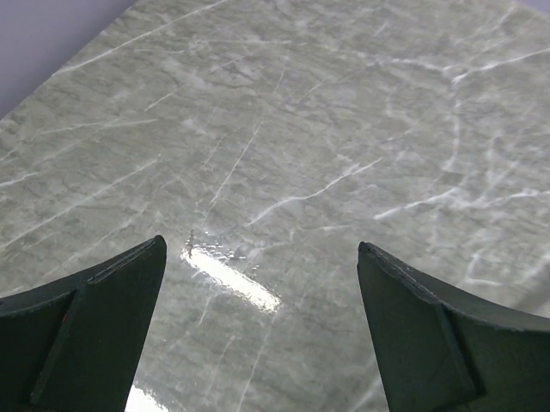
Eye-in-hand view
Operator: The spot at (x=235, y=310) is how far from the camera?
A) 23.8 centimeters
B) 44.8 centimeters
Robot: A
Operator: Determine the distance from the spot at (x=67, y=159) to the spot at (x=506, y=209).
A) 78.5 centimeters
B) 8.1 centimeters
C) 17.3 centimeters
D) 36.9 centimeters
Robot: D
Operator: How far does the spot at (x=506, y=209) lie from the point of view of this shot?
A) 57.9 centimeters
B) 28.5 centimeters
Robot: B
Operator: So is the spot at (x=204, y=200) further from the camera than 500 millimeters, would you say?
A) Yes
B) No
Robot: B
